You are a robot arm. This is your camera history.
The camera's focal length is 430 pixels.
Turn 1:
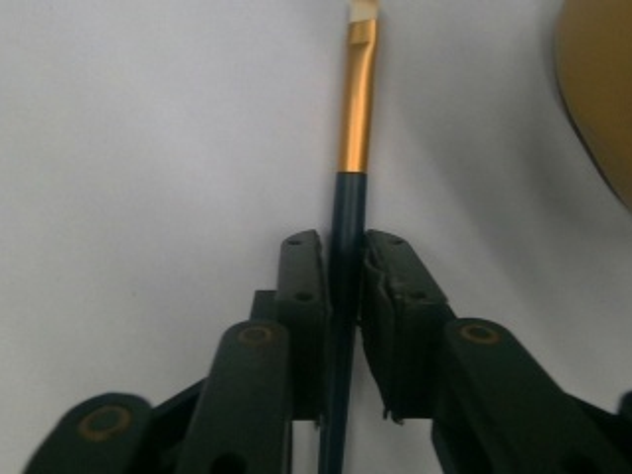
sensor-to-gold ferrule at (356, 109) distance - 102 millimeters
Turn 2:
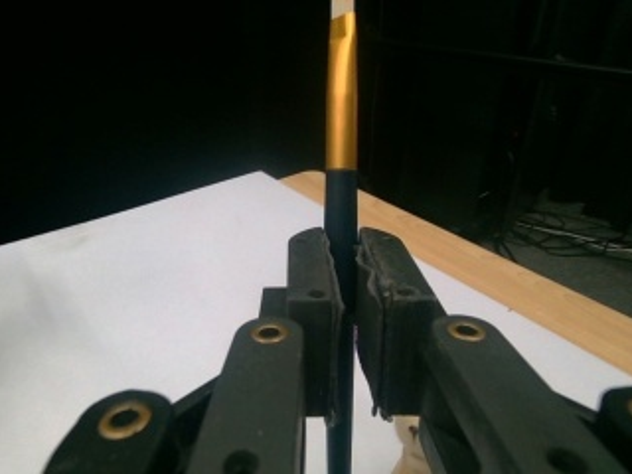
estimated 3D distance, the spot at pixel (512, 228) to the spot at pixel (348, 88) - 1949 millimeters
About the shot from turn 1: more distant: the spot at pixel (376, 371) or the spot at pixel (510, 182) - The spot at pixel (510, 182)
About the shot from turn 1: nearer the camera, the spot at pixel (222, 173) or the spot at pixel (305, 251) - The spot at pixel (305, 251)
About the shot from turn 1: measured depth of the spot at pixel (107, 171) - 108 millimeters
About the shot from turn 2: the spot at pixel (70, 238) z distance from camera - 479 millimeters
